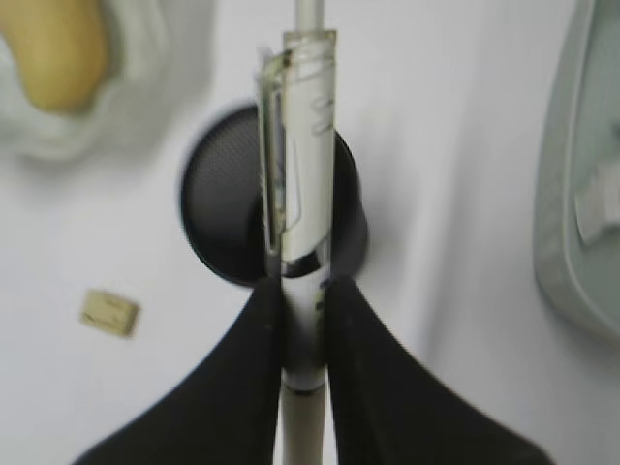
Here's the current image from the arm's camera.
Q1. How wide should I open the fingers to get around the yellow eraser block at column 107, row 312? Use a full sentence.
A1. The physical width of the yellow eraser block at column 107, row 312 comes out to 2.3 cm.

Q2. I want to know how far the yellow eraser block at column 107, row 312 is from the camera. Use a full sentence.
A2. The camera is separated from the yellow eraser block at column 107, row 312 by 30.5 cm.

